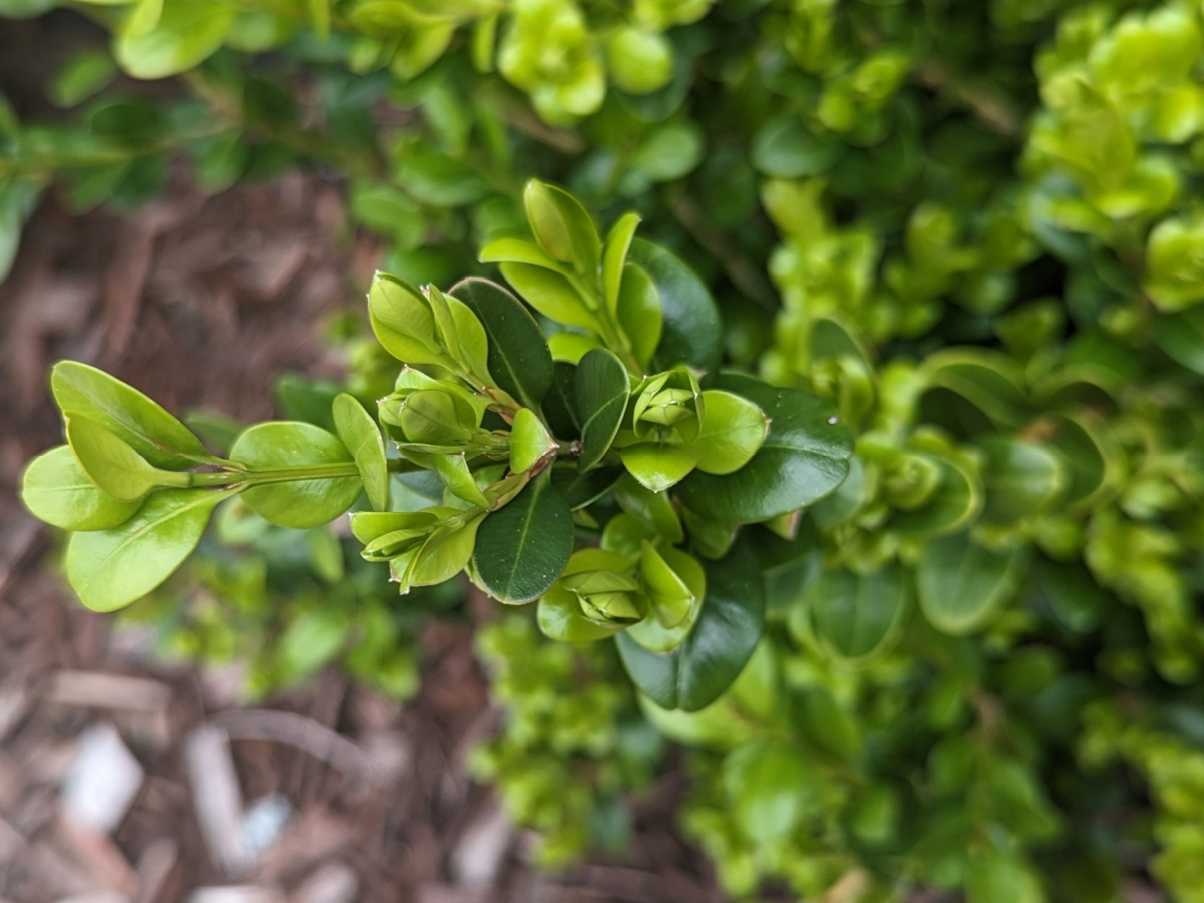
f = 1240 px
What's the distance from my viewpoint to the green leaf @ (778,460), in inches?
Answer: 5.5 inches
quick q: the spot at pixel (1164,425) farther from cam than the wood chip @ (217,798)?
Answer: no
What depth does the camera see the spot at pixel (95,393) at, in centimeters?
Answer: 12.6 centimeters
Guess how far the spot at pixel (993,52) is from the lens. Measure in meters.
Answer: 0.240 meters
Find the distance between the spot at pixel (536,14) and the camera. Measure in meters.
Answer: 0.185 meters
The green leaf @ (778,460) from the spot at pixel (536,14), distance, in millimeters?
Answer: 85 millimeters
